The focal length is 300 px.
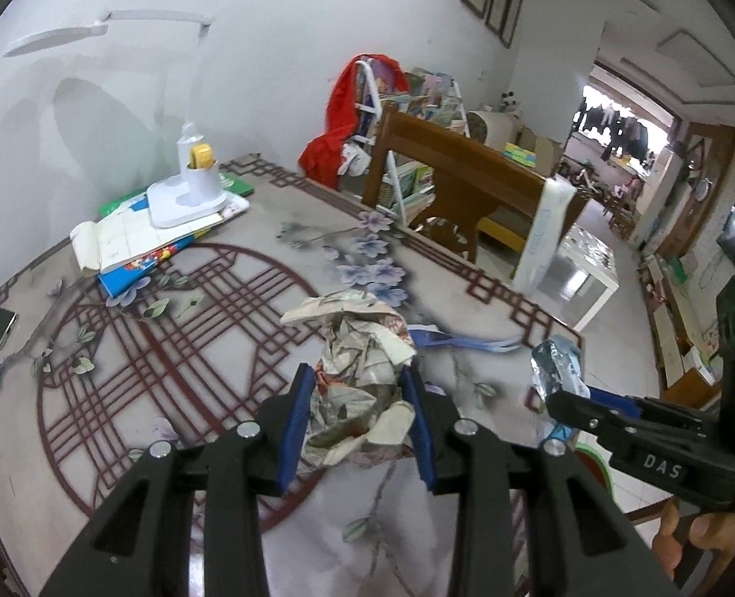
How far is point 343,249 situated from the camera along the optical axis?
0.481 metres

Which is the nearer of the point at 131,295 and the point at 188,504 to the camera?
the point at 188,504

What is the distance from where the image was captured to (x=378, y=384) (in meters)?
0.110

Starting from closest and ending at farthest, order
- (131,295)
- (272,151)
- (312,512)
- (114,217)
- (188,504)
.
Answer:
(188,504), (312,512), (131,295), (114,217), (272,151)

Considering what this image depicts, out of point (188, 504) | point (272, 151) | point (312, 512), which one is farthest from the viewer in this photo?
point (272, 151)

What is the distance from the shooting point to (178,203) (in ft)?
1.432

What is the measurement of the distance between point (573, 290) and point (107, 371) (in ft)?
8.127

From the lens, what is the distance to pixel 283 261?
43.8 centimetres

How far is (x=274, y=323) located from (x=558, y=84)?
3.594 meters

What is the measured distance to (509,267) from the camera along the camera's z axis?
6.157ft

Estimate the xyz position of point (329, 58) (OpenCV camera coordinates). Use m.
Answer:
(-0.112, -0.740, 0.715)

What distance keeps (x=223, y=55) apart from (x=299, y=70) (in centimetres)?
26.1

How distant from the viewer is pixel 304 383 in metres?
0.102

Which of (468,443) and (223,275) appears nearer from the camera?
(468,443)

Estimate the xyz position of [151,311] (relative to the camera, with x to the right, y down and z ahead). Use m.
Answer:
(-0.286, 0.018, 0.327)

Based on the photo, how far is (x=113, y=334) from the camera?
11.36 inches

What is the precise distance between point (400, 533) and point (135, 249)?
0.507 m

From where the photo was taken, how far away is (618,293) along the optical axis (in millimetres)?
2073

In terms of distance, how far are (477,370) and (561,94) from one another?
11.449ft

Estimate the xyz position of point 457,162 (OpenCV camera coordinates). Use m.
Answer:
(0.165, -0.246, 0.494)

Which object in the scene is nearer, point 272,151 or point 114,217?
point 114,217

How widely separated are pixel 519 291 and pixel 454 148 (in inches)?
11.12

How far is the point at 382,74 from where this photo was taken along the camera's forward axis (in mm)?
854
